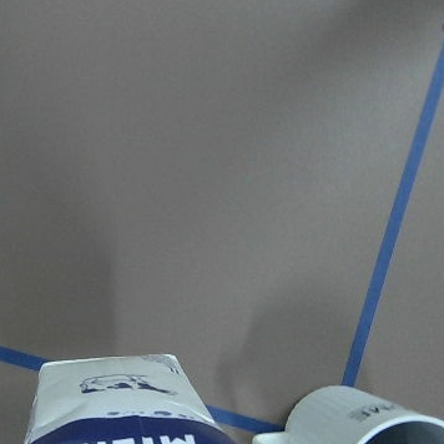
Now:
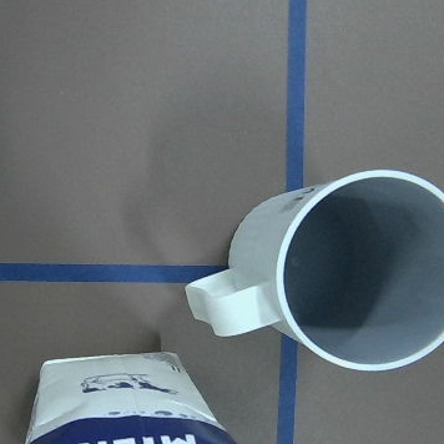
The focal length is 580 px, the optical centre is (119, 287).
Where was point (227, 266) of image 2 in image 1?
[284, 428]
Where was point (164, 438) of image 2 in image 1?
moved
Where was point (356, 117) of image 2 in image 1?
[406, 343]
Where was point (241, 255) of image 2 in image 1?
[303, 430]
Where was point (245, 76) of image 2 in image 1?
[334, 291]
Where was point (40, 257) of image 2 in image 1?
hidden
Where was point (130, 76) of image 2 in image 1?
[251, 269]
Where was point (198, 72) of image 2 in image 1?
[301, 280]
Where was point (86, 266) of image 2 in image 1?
hidden
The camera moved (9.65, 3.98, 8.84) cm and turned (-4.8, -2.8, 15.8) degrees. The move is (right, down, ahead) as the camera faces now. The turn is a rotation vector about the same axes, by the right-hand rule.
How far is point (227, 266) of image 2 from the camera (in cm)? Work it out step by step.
Same point in image 1: (284, 428)
Lens distortion: small
Corrected for the turn = (284, 428) rotated by (4.8, 2.8, -15.8) degrees = (338, 326)
Shift in x = 338 - 227 = 111 px
Pixels from centre = 338 - 119 = 219 px
Depth = (focal length × move right - pixels from centre × move ahead) / shift = (580 × 9.65 - 219 × 8.84) / 111 = (5597 - 1935.96) / 111 = 3661.04 / 111 = 33.0 cm
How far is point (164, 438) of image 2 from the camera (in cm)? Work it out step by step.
Same point in image 1: it moved, so can't triangulate
Estimated depth ≈ 18.9 cm
